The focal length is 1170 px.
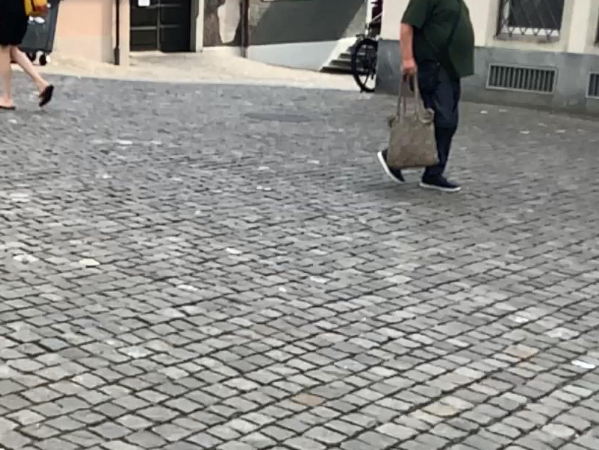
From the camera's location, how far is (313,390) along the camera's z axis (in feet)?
13.2

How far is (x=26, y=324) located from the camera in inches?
172

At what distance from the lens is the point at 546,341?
500 centimetres

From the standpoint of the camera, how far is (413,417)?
12.8ft
